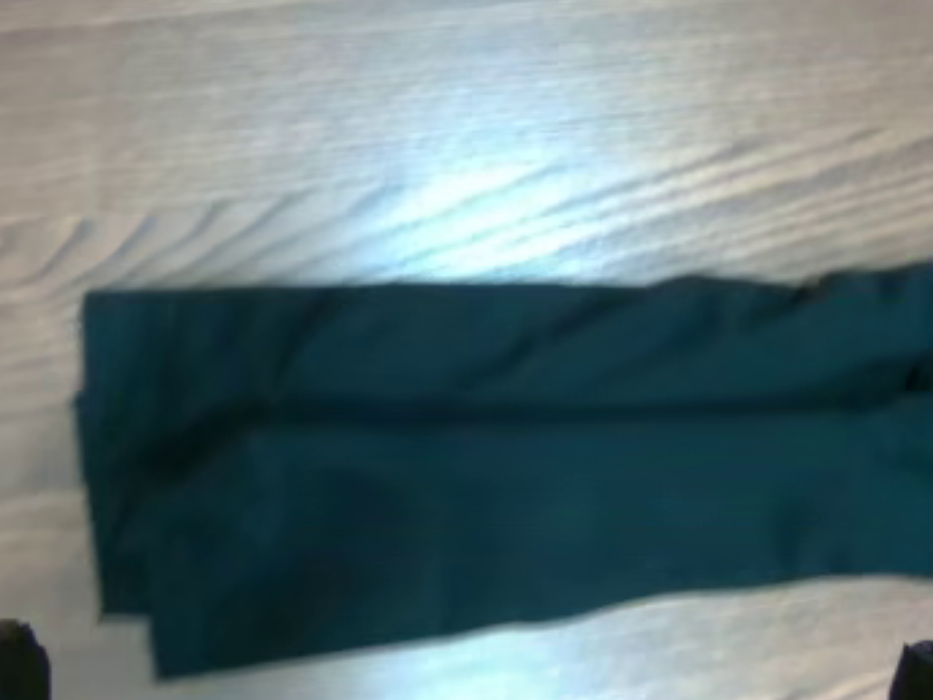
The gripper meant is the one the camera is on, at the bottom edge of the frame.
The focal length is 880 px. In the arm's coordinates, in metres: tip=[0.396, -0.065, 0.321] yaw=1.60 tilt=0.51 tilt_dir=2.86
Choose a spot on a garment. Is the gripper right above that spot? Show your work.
Garment: pixel (397, 462)
Going straight down, the gripper lands at: (357, 454)
Error right in the image ~ 0.018 m
Error up in the image ~ -0.005 m
Image right, in the arm's axes = (cos(yaw), sin(yaw)) = (cos(1.60), sin(1.60)) = (-0.029, 1.000)
Image up, in the arm's axes = (-sin(yaw), cos(yaw)) = (-1.000, -0.029)
Move = error right * image right + error up * image up = 0.018 * (-0.029, 1.000) + (-0.005) * (-1.000, -0.029) = (0.004, 0.018) m
Goal = tip + move = (0.396, -0.065) + (0.004, 0.018) = (0.400, -0.047) m
Distance to move = sqrt(0.004**2 + 0.018**2) = 0.018 m
Lined up (within 0.02 m)? 0.018 < 0.02, so yes
